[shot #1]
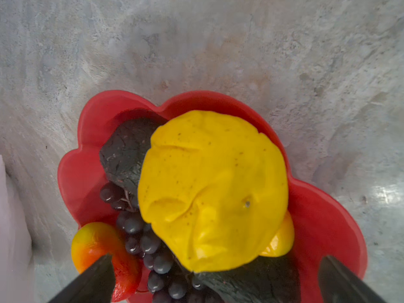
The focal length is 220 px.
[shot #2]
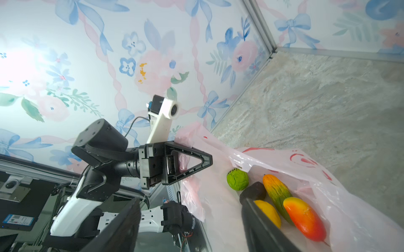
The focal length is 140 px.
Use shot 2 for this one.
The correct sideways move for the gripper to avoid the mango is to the left.
